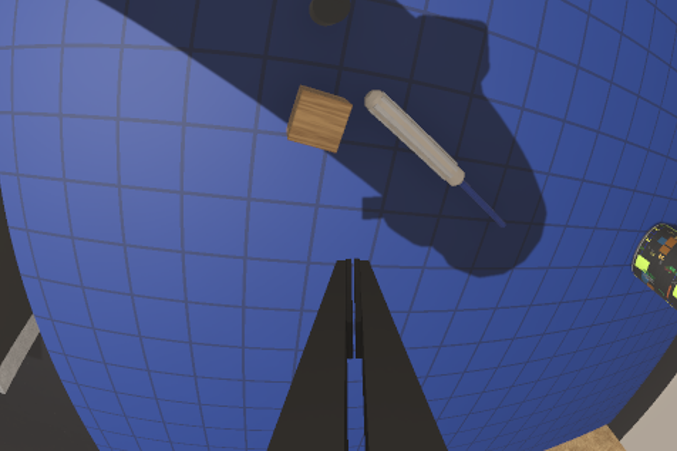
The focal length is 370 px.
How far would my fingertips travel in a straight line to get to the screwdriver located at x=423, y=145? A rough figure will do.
5 inches
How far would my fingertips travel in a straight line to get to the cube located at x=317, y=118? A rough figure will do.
4 inches
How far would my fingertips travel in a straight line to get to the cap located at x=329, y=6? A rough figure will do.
5 inches
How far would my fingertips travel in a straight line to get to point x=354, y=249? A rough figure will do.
5 inches
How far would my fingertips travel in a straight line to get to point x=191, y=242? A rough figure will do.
6 inches
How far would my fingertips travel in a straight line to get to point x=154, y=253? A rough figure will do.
6 inches
